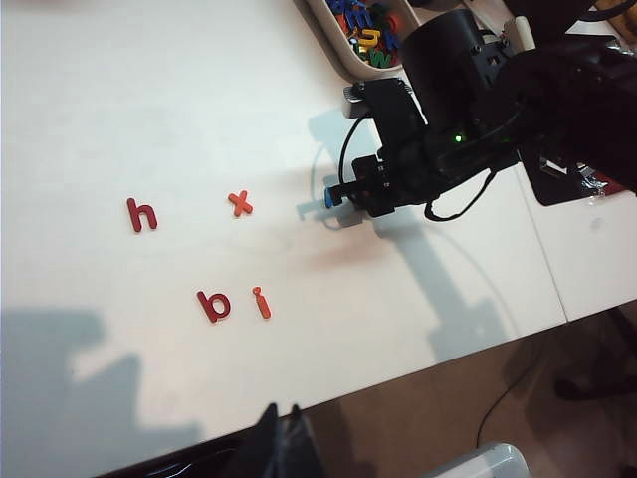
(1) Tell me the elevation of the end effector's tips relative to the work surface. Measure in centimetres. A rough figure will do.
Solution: 34
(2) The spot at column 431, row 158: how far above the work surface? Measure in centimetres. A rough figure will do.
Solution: 16
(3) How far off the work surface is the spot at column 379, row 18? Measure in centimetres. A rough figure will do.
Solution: 3
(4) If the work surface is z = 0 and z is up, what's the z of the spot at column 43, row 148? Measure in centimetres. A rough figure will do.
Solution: 0
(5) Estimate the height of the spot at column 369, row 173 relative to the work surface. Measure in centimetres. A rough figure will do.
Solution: 10
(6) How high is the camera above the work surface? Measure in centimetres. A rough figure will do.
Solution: 43
